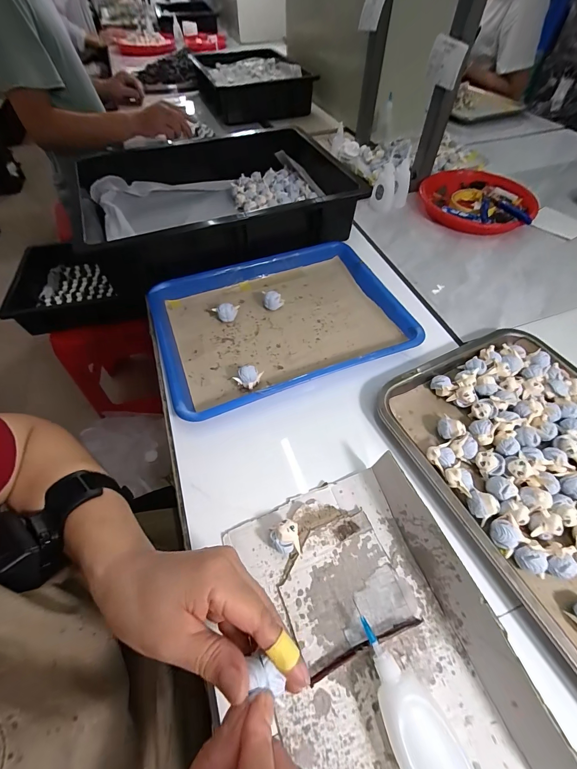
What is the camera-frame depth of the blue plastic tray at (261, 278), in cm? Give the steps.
Edge pixels: (172, 407), (421, 325)
Physical size across the line of sight: about 38.4 cm
Size in the image = sqrt((421 - 172)^2 + (407 - 325)^2) = 262 px
Focal length: about 310 px
Distance from the camera = focal length * physical size / size in the image = 310 * 38.4 / 262 = 45.4 cm
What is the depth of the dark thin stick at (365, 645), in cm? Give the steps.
Edge pixels: (310, 679), (416, 618)
Physical size across the line of sight: about 9.6 cm
Size in the image = sqrt((416 - 310)^2 + (679 - 618)^2) = 122 px
Distance from the camera = focal length * physical size / size in the image = 310 * 9.6 / 122 = 24.4 cm
